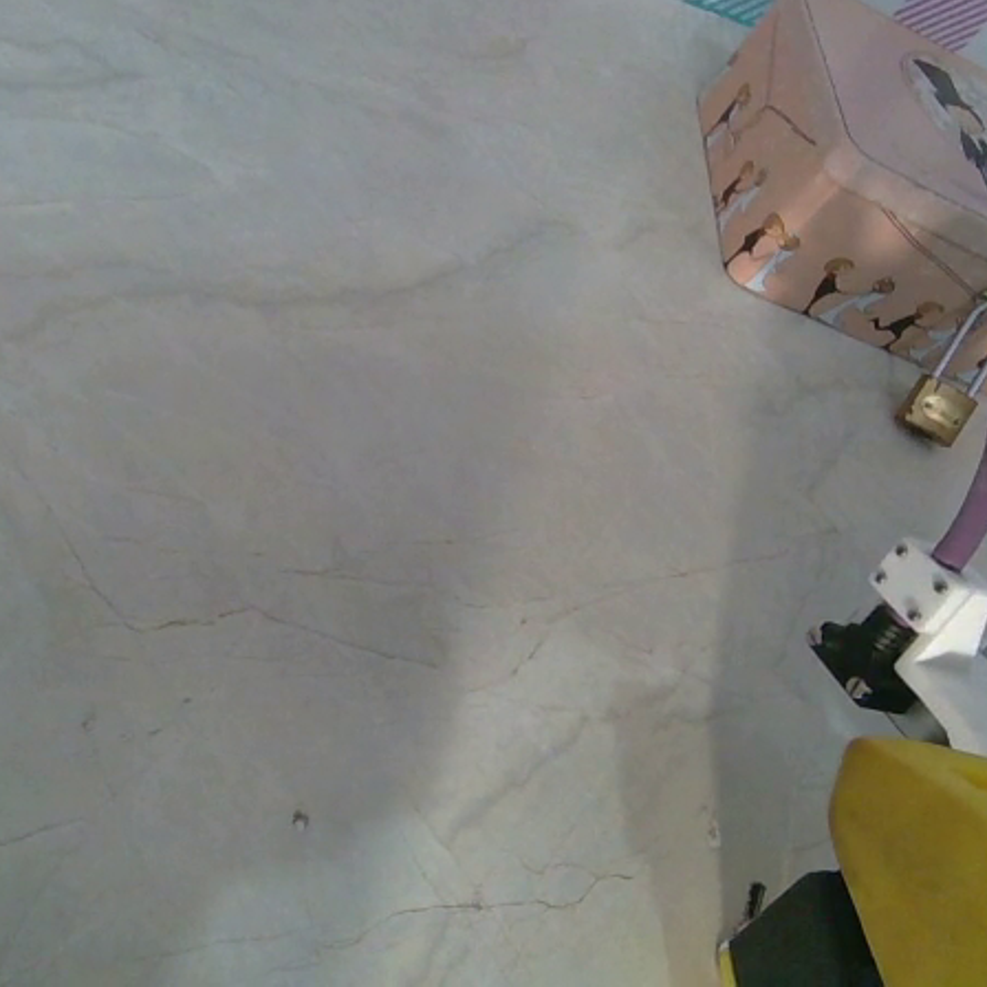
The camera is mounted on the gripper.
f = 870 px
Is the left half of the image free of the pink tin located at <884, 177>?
yes

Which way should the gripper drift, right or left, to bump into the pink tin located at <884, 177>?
right

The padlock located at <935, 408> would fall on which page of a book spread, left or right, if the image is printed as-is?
right

